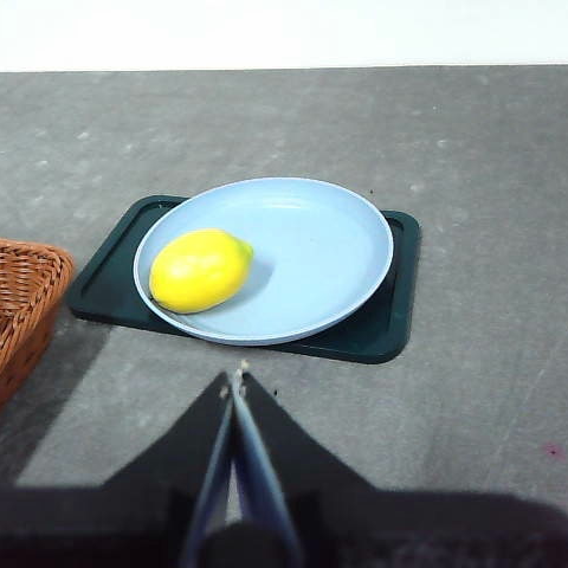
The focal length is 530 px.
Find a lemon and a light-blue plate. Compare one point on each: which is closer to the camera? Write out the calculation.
Lemon: at (199, 271), depth: about 36.7 cm
Light-blue plate: at (321, 241), depth: about 43.6 cm
Comparison: 36.7 < 43.6
Answer: lemon
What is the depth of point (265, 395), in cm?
11.4
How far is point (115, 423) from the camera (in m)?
0.35
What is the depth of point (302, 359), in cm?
36.8
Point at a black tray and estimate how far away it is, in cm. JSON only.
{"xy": [373, 334], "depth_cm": 36.5}
